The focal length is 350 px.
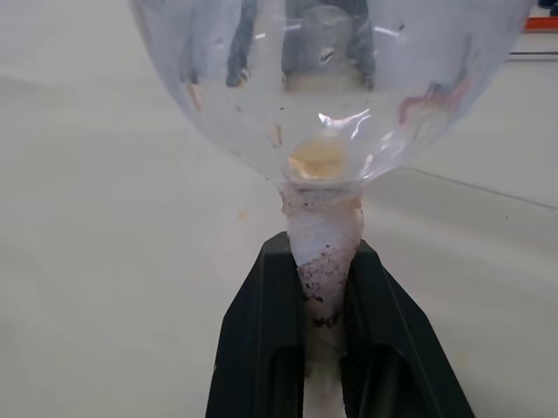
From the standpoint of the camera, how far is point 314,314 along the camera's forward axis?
0.07 m

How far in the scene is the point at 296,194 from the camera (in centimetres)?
6.4

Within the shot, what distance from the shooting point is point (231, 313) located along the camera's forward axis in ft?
0.21

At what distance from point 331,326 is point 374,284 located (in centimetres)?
1.3

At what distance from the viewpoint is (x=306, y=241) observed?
0.07m

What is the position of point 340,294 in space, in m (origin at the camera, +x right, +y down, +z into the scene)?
(0.014, 0.018, 0.071)

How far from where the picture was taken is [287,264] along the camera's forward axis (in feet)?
0.23

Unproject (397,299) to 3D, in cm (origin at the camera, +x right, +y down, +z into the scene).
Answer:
(2.4, 1.7, 6.5)

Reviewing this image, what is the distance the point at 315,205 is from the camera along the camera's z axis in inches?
2.68

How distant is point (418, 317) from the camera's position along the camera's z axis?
0.06 metres

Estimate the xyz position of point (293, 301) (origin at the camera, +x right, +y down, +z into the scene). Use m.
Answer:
(0.004, 0.017, 0.063)

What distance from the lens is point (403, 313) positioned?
2.49 inches

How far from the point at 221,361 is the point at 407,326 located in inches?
1.32

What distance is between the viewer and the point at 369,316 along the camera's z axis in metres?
0.06
